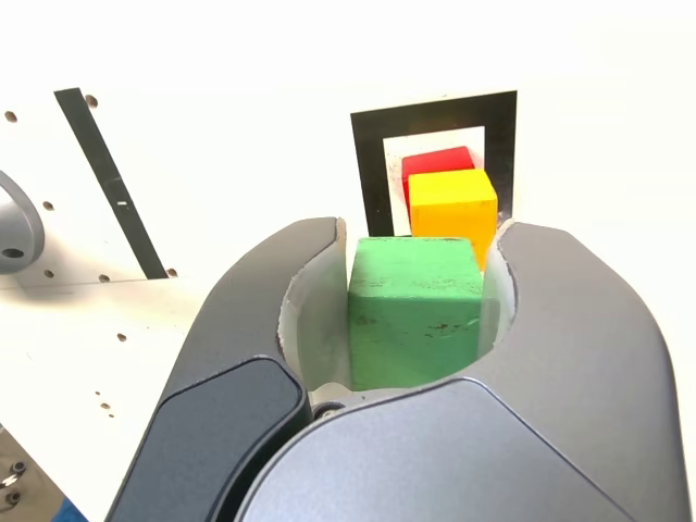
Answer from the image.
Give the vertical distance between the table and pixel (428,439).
about 23.2cm
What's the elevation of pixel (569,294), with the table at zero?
about 20.3cm
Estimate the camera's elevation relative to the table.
about 26.7cm
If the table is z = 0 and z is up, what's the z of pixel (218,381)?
about 22.1cm
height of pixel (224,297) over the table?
about 20.1cm
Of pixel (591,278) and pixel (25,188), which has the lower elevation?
pixel (25,188)
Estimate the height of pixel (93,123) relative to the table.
about 0.0cm
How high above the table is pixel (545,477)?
about 23.6cm
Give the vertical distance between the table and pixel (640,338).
about 21.3cm
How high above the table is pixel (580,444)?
about 23.2cm
